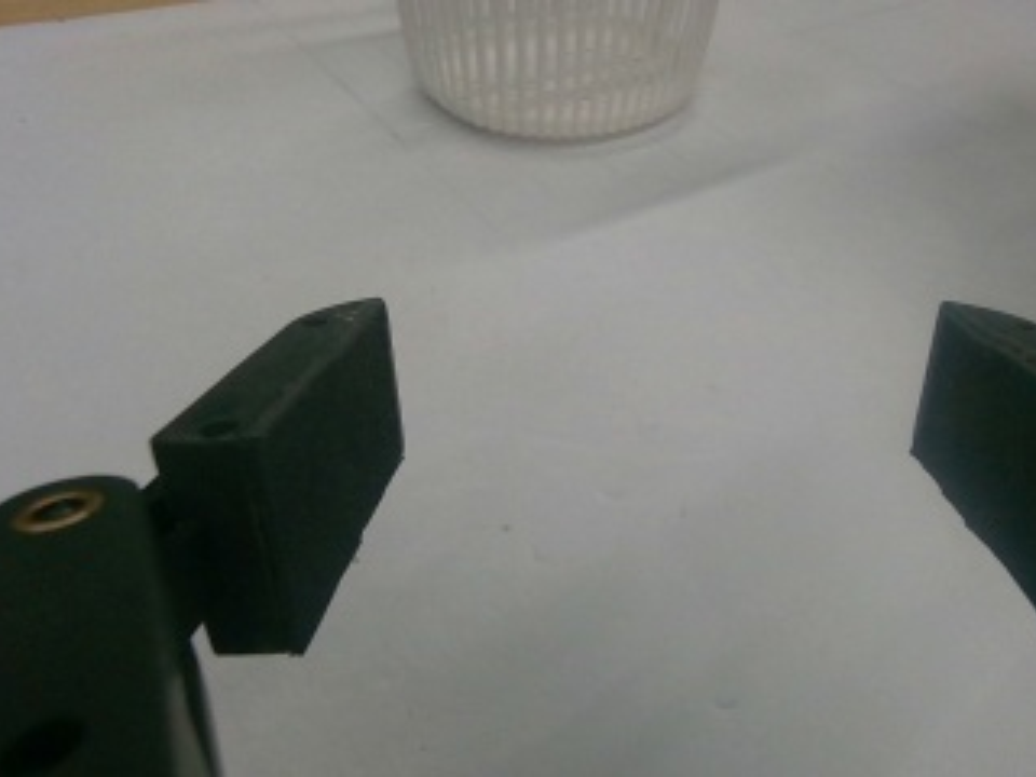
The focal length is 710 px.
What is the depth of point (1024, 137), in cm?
33.8
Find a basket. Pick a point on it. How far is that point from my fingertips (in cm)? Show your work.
Where the fingertips would meet: at (656, 358), depth ≈ 10.8 cm
Basket: at (545, 69), depth ≈ 25.8 cm
Forward = object depth - fingertip depth = 25.8 - 10.8 = 15.0 cm
Right of the fingertips ≈ -3.4 cm
Down from the fingertips ≈ -11.3 cm
Total distance = √(forward² + right² + down²) = √(15.0² + (-3.4)² + (-11.3)²) = 19.1 cm
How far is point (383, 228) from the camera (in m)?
0.236
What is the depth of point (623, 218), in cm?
25.6
